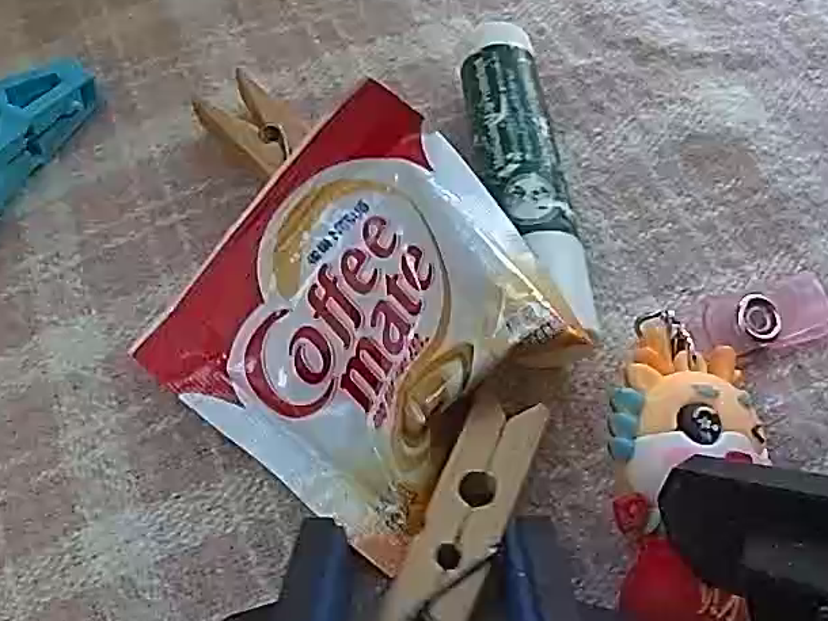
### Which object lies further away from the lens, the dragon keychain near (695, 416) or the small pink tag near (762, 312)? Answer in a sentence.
Between the dragon keychain near (695, 416) and the small pink tag near (762, 312), the object deeper in the scene is the small pink tag.

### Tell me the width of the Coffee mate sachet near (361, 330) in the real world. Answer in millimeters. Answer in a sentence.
To grasp the Coffee mate sachet near (361, 330), the gripper must open about 56mm.

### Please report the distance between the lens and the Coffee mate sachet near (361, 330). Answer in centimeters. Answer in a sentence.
From the lens, the Coffee mate sachet near (361, 330) is about 12.8cm away.

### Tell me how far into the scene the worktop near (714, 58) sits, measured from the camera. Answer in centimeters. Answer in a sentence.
The range from the camera to the worktop near (714, 58) is 17.6cm.

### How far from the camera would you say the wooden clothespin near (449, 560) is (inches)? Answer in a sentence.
The range from the camera to the wooden clothespin near (449, 560) is 4.8in.

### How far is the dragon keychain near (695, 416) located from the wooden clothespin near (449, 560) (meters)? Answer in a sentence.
Going straight from the dragon keychain near (695, 416) to the wooden clothespin near (449, 560) covers 0.042m.

